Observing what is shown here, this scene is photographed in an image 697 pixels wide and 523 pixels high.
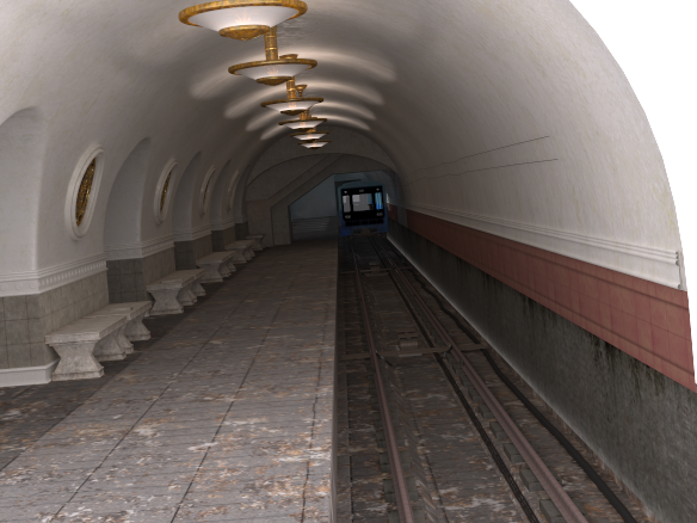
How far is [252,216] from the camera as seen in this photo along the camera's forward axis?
123 ft

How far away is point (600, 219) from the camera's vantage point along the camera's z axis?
9.16m

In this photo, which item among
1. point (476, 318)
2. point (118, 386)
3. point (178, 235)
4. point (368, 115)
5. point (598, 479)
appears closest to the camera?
point (598, 479)

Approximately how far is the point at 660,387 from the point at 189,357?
237 inches

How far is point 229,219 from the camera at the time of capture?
3132 centimetres

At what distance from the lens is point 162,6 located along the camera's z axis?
1041cm

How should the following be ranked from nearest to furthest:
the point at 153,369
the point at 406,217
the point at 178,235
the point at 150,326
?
1. the point at 153,369
2. the point at 150,326
3. the point at 178,235
4. the point at 406,217

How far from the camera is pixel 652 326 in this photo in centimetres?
803

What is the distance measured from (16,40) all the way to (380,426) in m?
6.53

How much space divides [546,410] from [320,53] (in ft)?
21.9

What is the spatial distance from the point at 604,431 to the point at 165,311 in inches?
358

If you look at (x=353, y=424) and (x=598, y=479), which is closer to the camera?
(x=598, y=479)

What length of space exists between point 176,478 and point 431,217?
20.0m

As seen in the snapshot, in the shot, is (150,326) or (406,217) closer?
(150,326)

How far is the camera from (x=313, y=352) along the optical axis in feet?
39.8

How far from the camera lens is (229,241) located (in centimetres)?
3099

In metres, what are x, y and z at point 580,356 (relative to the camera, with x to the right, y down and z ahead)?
(2.40, 0.97, 11.12)

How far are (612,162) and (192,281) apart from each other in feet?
38.0

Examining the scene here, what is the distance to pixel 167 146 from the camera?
58.5 feet

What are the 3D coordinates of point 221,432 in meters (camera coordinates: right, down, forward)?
(-1.00, 1.34, 8.40)

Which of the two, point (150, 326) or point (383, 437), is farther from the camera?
point (150, 326)

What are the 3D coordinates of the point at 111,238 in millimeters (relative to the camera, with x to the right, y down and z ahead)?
(-3919, -383, 17404)

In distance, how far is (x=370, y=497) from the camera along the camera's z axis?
9944 millimetres
